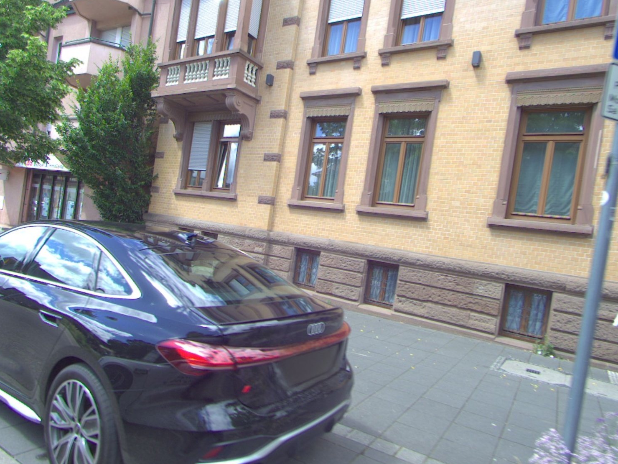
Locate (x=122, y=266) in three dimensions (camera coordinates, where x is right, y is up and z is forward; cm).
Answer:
(-113, -20, 246)

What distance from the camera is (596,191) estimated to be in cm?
699

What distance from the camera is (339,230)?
956cm

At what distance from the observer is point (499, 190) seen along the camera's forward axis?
25.6ft

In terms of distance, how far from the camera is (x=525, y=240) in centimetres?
749

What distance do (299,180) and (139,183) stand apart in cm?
551

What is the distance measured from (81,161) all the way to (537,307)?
44.3 feet

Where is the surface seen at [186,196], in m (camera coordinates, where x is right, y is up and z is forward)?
(-3.71, 1.02, 12.40)

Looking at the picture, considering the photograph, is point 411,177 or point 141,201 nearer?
point 411,177

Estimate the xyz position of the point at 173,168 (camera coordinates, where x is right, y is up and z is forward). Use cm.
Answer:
(-424, 191, 1284)

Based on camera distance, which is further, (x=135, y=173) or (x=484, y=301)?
(x=135, y=173)

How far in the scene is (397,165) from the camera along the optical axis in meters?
9.40

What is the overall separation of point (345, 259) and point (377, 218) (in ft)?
3.67

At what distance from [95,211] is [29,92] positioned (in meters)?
11.7

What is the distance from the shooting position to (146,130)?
13.1 metres

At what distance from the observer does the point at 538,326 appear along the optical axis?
7424mm

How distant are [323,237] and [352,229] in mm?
775

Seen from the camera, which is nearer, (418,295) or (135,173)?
(418,295)

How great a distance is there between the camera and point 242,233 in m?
10.9

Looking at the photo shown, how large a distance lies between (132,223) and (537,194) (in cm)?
1163

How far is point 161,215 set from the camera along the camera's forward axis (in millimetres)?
12884

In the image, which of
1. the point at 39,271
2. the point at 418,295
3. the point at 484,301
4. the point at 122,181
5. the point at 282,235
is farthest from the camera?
the point at 122,181

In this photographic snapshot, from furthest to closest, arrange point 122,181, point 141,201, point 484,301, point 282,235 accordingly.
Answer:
point 141,201
point 122,181
point 282,235
point 484,301
